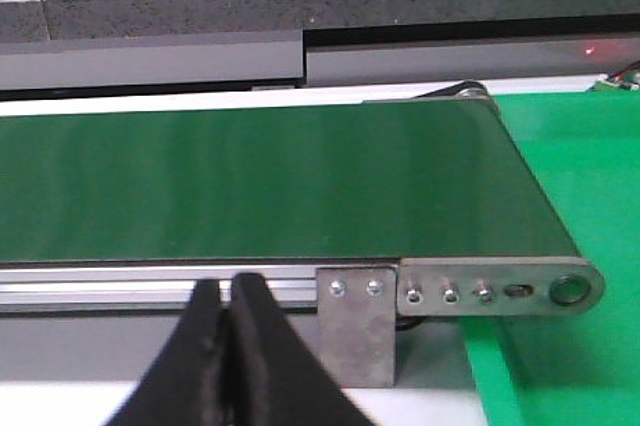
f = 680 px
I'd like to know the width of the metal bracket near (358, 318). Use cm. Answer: 3.3 centimetres
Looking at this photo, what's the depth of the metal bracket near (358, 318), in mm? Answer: 298 millimetres
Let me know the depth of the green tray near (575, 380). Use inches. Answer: 12.1 inches
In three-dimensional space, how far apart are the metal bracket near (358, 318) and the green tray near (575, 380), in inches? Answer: 4.0 inches
